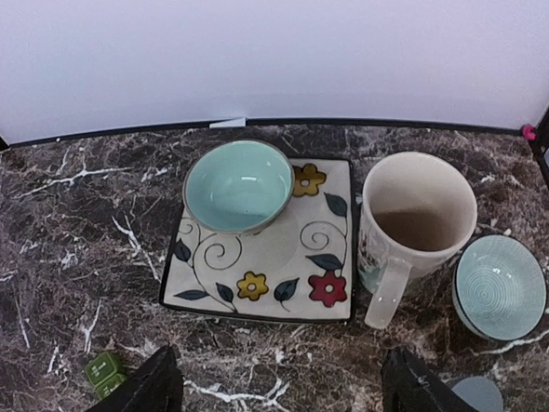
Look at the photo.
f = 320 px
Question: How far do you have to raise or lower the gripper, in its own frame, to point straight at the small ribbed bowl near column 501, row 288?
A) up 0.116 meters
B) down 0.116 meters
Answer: B)

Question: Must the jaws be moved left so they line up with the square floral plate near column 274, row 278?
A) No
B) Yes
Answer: B)

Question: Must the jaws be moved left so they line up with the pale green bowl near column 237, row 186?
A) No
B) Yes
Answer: B)

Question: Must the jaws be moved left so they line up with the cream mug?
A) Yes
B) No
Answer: B)

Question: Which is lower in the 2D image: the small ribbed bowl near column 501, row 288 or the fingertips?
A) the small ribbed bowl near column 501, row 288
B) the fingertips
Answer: B)

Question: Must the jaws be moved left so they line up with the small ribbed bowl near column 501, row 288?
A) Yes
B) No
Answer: B)

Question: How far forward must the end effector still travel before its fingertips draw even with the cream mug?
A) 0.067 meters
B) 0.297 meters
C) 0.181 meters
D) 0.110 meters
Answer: C)

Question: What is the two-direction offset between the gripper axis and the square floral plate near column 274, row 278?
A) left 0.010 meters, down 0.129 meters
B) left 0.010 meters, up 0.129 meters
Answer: A)

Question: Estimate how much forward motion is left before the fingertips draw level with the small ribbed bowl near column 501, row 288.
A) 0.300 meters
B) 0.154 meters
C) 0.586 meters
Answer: B)

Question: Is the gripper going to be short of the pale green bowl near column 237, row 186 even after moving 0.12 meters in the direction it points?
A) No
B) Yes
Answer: B)

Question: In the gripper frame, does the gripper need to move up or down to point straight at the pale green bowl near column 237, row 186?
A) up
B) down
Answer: B)

